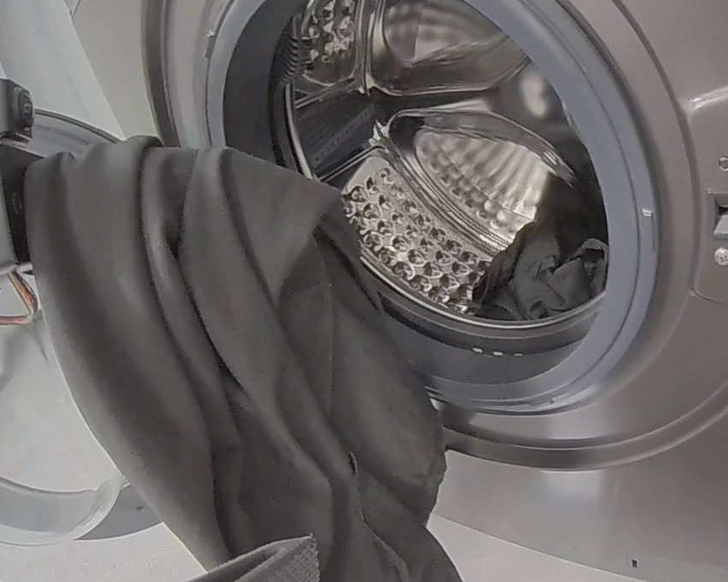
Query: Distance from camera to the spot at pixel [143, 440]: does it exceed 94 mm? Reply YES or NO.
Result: YES
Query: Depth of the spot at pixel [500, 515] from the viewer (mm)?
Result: approx. 460 mm
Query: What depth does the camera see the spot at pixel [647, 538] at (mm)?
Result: approx. 311 mm
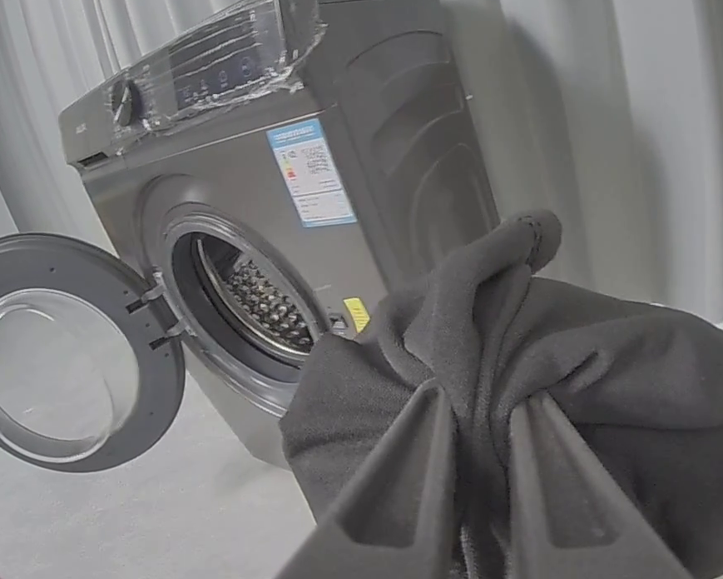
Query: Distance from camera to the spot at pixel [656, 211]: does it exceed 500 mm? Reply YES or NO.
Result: YES
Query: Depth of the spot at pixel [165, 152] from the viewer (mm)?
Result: approx. 535 mm
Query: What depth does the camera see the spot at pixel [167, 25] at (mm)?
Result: approx. 1120 mm
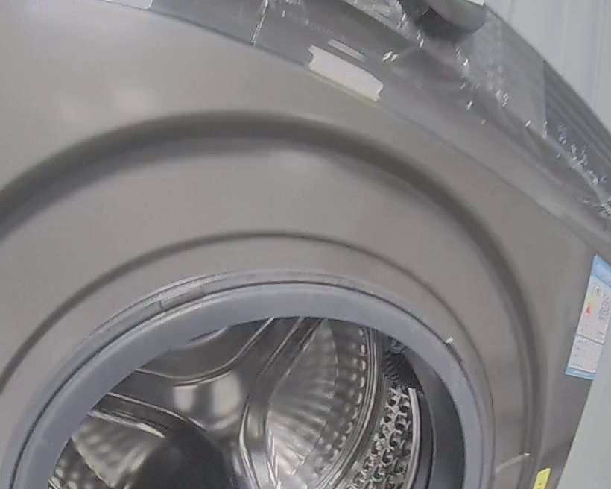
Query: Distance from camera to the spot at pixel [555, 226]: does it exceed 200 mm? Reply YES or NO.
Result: YES
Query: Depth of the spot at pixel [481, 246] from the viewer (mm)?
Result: approx. 234 mm
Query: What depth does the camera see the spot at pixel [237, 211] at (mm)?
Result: approx. 186 mm
